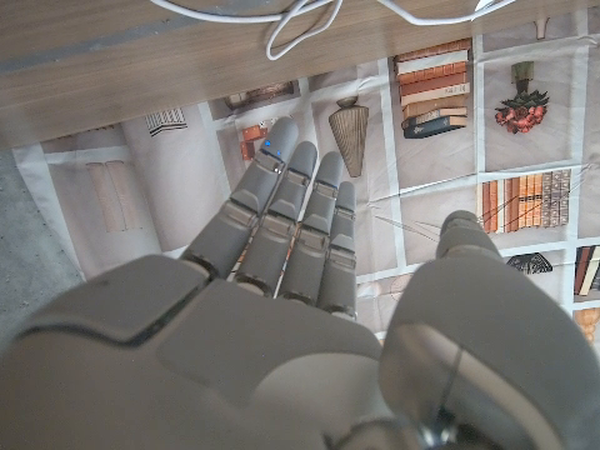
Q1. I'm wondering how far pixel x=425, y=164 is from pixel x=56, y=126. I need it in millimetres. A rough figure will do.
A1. 624 millimeters

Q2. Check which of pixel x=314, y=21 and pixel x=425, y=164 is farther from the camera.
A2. pixel x=425, y=164

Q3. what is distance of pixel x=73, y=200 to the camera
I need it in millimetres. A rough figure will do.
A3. 600 millimeters

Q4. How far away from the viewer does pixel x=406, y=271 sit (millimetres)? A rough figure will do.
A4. 579 millimeters

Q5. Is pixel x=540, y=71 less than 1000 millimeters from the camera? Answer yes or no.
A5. yes

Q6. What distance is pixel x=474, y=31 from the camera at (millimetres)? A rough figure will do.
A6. 451 millimeters

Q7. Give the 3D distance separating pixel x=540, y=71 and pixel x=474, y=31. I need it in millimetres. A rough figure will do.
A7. 151 millimeters

